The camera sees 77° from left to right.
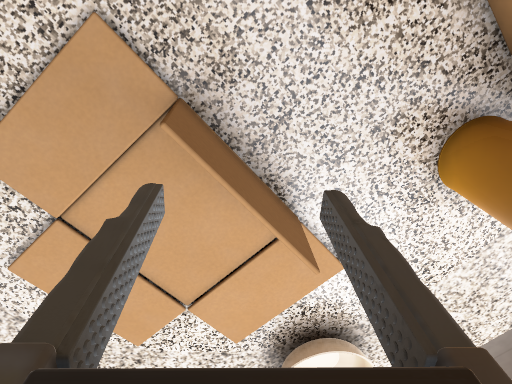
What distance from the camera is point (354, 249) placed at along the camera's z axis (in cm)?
12.2

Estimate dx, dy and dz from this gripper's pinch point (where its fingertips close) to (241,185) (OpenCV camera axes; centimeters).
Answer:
(-0.8, -1.1, 15.1)

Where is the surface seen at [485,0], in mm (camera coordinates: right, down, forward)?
(246, -205, 347)

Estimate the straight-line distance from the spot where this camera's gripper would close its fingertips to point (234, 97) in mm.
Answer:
230

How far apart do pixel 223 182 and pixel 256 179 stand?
0.357ft

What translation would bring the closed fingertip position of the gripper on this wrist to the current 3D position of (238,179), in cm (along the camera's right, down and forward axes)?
(-1.1, -1.8, 15.7)

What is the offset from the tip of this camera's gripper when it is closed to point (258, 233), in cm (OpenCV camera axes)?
(1.0, 5.2, 27.6)

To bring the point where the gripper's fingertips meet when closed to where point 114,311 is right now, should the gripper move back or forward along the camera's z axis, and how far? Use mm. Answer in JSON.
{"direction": "back", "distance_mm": 72}

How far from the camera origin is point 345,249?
131 mm

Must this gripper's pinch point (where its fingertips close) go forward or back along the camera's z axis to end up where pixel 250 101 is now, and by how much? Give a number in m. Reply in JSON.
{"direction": "forward", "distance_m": 0.204}

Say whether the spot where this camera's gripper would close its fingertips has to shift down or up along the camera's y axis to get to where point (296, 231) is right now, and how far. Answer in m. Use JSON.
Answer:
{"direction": "down", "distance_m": 0.041}

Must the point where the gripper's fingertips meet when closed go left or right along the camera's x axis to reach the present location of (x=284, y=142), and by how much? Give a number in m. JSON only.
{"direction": "right", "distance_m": 0.041}

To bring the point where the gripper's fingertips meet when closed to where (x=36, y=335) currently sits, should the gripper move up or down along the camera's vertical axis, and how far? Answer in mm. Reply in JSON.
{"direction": "down", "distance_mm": 28}

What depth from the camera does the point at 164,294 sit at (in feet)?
1.545

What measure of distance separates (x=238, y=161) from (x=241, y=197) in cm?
9.2

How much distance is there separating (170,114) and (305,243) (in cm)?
20.4

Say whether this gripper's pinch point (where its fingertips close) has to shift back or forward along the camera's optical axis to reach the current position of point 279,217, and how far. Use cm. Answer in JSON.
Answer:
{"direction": "forward", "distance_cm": 18.9}

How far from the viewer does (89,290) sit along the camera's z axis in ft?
0.290

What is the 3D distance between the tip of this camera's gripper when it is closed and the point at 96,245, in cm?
7.7

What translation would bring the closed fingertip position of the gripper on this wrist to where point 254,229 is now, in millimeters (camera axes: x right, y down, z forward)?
(4, 46, 273)
